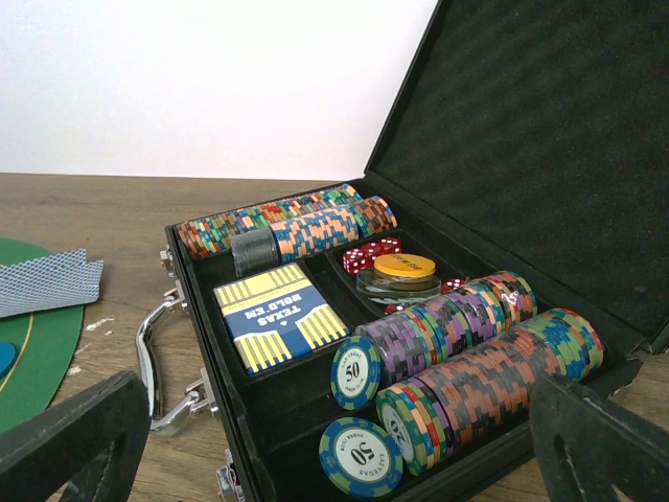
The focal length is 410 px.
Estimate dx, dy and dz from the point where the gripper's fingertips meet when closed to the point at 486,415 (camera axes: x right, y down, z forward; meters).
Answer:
(0.069, 0.041, 0.090)

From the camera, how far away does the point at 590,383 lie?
20.3 cm

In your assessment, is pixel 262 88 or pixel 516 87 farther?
pixel 262 88

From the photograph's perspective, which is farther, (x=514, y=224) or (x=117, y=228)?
(x=117, y=228)

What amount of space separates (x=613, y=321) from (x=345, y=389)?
15.6 cm

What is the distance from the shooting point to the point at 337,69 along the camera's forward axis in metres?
0.45

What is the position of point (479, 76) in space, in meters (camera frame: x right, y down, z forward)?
(0.124, -0.147, 0.342)

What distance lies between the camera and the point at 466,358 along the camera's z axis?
205 mm

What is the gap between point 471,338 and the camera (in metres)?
0.23

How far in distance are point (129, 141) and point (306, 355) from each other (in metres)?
0.46

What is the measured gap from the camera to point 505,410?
0.19 meters

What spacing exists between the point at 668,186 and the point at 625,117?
0.168ft

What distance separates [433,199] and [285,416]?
22.9cm

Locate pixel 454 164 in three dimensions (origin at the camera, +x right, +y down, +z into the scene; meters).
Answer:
(0.105, -0.074, 0.352)

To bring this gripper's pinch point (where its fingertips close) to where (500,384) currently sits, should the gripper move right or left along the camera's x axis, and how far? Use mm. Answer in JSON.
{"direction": "right", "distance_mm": 78}

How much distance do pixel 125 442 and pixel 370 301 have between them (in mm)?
217

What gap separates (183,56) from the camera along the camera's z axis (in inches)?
18.69

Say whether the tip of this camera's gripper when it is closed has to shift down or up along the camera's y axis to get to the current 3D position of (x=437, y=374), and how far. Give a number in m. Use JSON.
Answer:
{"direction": "down", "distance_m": 0.025}

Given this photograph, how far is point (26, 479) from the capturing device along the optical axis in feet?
0.20

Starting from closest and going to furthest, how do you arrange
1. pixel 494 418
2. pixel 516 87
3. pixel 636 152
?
pixel 494 418, pixel 636 152, pixel 516 87

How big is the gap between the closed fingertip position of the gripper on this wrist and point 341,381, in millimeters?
140

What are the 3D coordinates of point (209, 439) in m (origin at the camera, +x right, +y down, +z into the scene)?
(-0.068, 0.104, 0.223)

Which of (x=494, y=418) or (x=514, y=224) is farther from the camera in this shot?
(x=514, y=224)

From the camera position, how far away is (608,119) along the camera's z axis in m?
0.26

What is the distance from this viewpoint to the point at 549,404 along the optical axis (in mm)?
86

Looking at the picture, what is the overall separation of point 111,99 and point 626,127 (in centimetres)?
55.8

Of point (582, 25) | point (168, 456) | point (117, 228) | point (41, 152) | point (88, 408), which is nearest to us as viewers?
point (88, 408)
